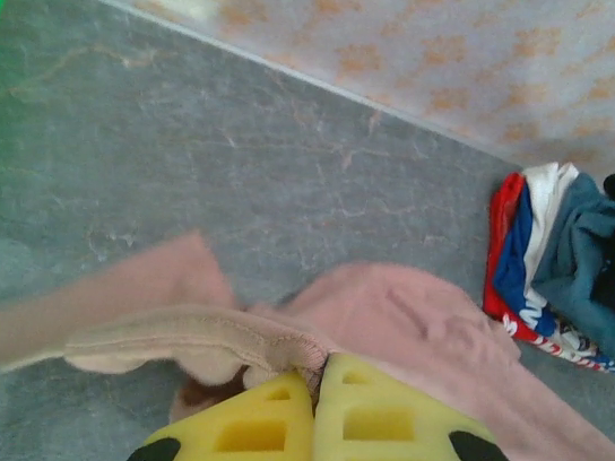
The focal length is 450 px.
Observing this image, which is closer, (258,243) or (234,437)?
(234,437)

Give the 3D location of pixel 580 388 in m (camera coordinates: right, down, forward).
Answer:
(0.385, 0.222, 0.625)

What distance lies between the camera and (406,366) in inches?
17.92

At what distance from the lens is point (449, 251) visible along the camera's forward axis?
55.4 cm

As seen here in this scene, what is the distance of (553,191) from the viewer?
586 millimetres

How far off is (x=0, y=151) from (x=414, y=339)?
1.356 ft

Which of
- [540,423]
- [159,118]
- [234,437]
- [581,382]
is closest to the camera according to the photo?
[234,437]

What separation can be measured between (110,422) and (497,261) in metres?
0.47

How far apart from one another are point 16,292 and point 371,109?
1.354 feet

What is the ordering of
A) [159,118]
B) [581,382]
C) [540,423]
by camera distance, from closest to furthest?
[159,118], [540,423], [581,382]

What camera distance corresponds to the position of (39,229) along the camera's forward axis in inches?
13.32

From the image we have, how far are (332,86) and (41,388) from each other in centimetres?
41.1

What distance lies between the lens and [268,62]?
480mm

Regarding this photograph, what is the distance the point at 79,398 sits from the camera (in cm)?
32.9

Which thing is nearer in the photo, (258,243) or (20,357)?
(20,357)

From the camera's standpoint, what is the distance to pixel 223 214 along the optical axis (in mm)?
416

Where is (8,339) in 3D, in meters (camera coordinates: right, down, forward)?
(-0.211, 0.077, 0.315)

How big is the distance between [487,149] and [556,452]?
0.39 m

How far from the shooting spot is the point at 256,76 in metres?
0.47

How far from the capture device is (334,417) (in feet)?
0.22

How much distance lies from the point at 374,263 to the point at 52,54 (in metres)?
0.36

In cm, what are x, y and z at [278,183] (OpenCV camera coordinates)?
(-2.9, -4.8, 45.3)

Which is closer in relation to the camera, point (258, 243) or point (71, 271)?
point (71, 271)
